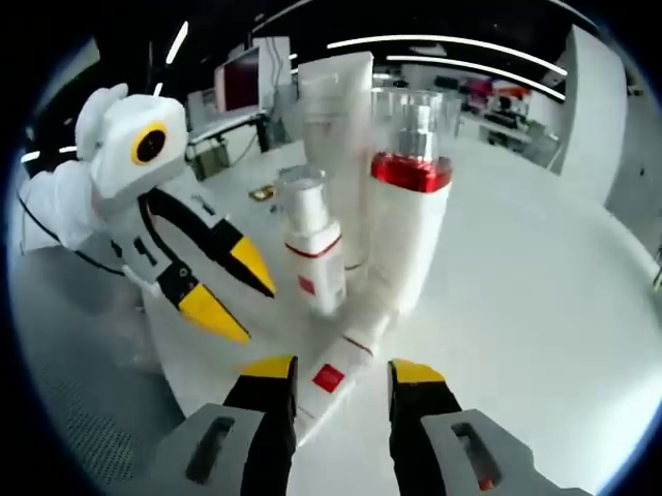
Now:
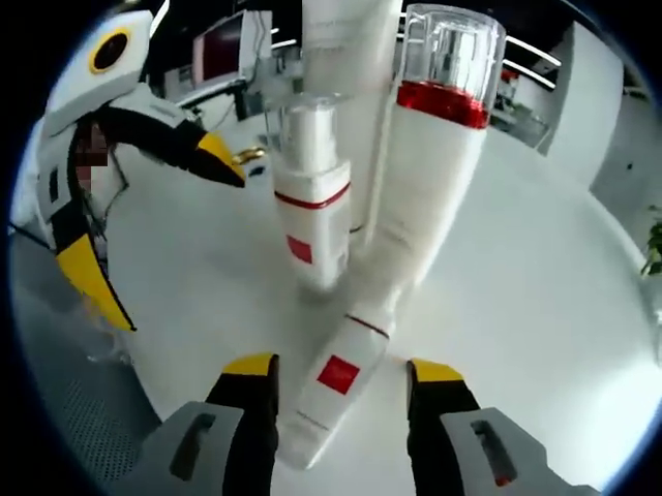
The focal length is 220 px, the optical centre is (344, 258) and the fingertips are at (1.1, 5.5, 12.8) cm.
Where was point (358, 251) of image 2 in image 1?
[355, 284]
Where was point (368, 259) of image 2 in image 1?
[362, 292]
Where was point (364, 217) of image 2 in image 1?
[360, 256]
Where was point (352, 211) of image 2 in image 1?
[346, 255]
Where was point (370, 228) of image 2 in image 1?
[366, 266]
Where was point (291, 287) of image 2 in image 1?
[304, 311]
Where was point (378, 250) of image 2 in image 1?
[369, 285]
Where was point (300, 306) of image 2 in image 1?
[312, 325]
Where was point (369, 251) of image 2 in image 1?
[363, 285]
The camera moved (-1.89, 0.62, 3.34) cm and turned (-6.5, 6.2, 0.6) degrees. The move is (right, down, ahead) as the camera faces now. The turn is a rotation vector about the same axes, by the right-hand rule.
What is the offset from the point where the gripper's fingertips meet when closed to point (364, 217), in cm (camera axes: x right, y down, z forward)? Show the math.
In image 1: (360, 256)
Lens distortion: small
With the camera's turn undone = (360, 256) rotated by (6.5, -6.2, -0.6) degrees = (336, 231)
Shift in x = 336 - 364 = -28 px
Pixels from centre = 336 - 344 = -8 px
Depth = (focal length × move right - pixels from centre × move ahead) / shift = (220 × (-1.89) - (-8) × 3.34) / (-28) = (-415.8 - (-26.72)) / (-28) = -389.08 / (-28) = 13.9 cm
Right of the camera = (x - centre x) × depth / focal length = (364 - 344) × 13.9 / 220 = 1.3 cm
Down from the camera = (y - centre y) × depth / focal length = (217 - 258) × 13.9 / 220 = -2.6 cm
From the fingertips = (right, down, depth) - fingertips = (1.3, -2.6, 13.9) - (1.1, 5.5, 12.8) = (0.2, -8.1, 1.1) cm
Would the fingertips close on that exact spot? no
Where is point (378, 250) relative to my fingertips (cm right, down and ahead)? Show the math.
In image 1: (369, 285)
Lens distortion: small
With the camera's turn undone = (369, 285) rotated by (6.5, -6.2, -0.6) degrees = (345, 260)
Shift in x = 345 - 378 = -33 px
Pixels from centre = 345 - 344 = 1 px
Depth = (focal length × move right - pixels from centre × move ahead) / shift = (220 × (-1.89) - 1 × 3.34) / (-33) = (-415.8 - 3.34) / (-33) = -419.14 / (-33) = 12.7 cm
Right of the camera = (x - centre x) × depth / focal length = (378 - 344) × 12.7 / 220 = 2.0 cm
Down from the camera = (y - centre y) × depth / focal length = (250 - 258) × 12.7 / 220 = -0.5 cm
From the fingertips = (right, down, depth) - fingertips = (2.0, -0.5, 12.7) - (1.1, 5.5, 12.8) = (0.9, -6.0, -0.1) cm
Would the fingertips close on that exact spot? no
